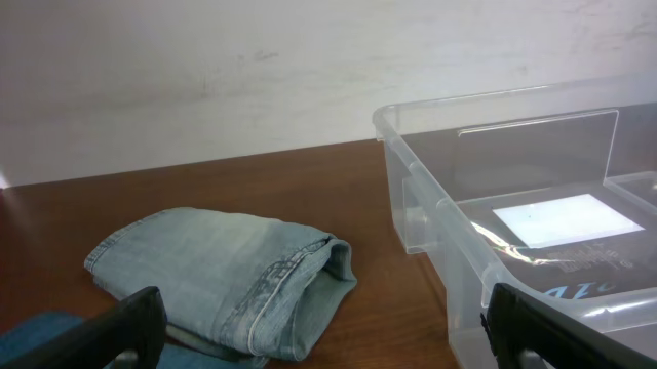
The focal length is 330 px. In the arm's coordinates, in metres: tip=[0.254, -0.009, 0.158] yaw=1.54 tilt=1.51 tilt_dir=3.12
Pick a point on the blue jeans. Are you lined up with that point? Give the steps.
Blue jeans: at (30, 335)
Where the gripper would land, going straight down: below the picture
Offset right in the picture ≈ -0.226 m
Offset up in the picture ≈ 0.086 m
Picture right, in the arm's axes = (cos(yaw), sin(yaw)) = (cos(1.54), sin(1.54)) = (0.031, 1.000)
Picture up, in the arm's axes = (-sin(yaw), cos(yaw)) = (-1.000, 0.031)
Move = offset right · picture right + offset up · picture up = -0.226 · (0.031, 1.000) + 0.086 · (-1.000, 0.031) = (-0.093, -0.223) m
Goal = tip + move = (0.254, -0.009) + (-0.093, -0.223) = (0.161, -0.232) m
Distance to move = √((-0.093)² + (-0.223)²) = 0.242 m
Lined up (within 0.02 m)? 0.242 ≥ 0.02, so no
